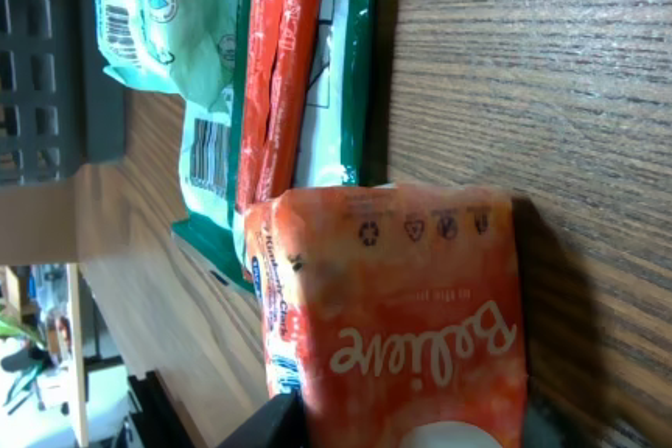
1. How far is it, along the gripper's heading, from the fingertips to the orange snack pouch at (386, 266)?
approximately 0.3 in
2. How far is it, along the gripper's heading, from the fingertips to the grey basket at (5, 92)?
approximately 10.7 in
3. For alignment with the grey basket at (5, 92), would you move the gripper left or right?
left
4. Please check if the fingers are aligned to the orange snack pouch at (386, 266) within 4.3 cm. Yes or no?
yes
